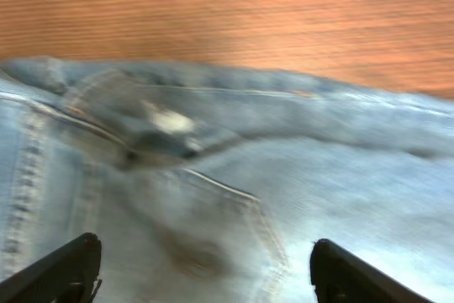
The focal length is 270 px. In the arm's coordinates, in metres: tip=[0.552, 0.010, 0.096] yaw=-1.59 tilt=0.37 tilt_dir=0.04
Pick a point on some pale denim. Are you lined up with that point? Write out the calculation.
Pale denim: at (217, 164)
Going straight down, the gripper lands at: (209, 187)
Offset right in the picture ≈ 0.006 m
Offset up in the picture ≈ 0.016 m
Picture right, in the arm's axes = (cos(yaw), sin(yaw)) = (cos(-1.59), sin(-1.59)) = (-0.019, -1.000)
Picture up, in the arm's axes = (-sin(yaw), cos(yaw)) = (1.000, -0.019)
Move = offset right · picture right + offset up · picture up = 0.006 · (-0.019, -1.000) + 0.016 · (1.000, -0.019) = (0.016, -0.006) m
Target = tip + move = (0.552, 0.010) + (0.016, -0.006) = (0.568, 0.004) m
Distance to move = √(0.016² + (-0.006)²) = 0.017 m
Lined up (within 0.02 m)? 0.017 < 0.02, so yes
